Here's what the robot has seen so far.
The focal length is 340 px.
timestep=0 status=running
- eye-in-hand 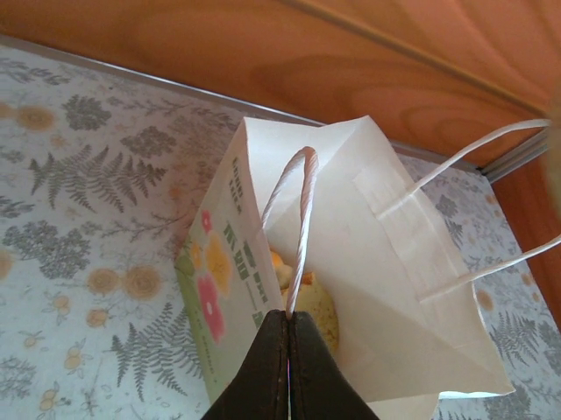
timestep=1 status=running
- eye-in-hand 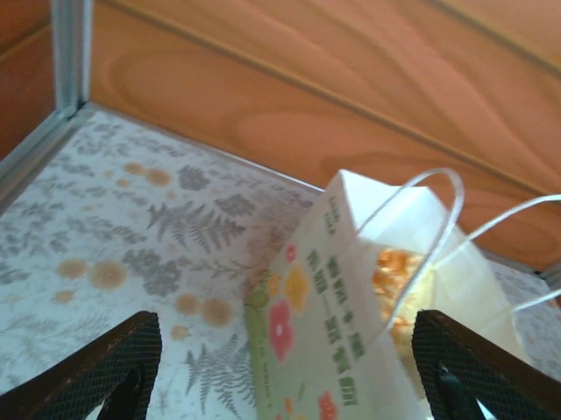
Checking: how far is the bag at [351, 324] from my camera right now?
around 25.9 cm

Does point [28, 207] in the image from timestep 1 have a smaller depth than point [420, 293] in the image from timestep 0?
no

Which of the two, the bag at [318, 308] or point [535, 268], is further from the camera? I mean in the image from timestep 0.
point [535, 268]

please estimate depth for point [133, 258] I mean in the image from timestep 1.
around 45.9 cm

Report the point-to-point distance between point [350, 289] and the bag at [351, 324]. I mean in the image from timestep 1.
around 2.6 cm

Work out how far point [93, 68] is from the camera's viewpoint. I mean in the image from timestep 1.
around 60.8 cm

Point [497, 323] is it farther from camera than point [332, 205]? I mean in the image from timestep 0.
yes

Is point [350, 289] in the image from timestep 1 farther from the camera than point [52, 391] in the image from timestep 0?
no

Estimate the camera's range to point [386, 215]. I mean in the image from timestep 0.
around 27.7 cm

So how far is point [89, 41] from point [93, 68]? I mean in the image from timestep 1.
around 4.8 cm

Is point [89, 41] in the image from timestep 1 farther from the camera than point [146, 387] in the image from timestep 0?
yes

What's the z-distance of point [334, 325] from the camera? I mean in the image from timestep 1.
around 28.1 cm

